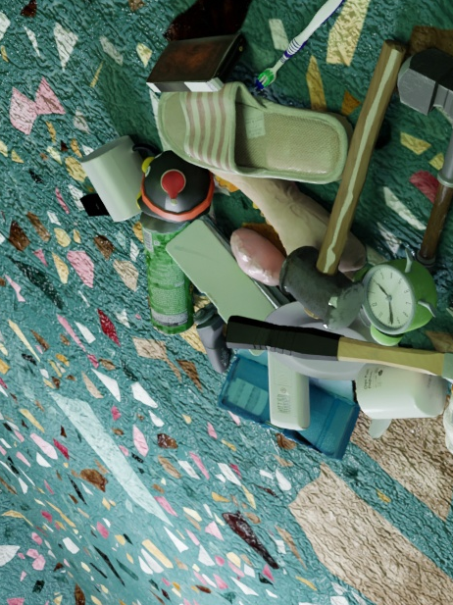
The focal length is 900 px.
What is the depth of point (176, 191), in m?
1.121
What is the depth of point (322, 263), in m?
0.931
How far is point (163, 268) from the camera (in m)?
1.306
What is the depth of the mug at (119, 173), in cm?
127.2
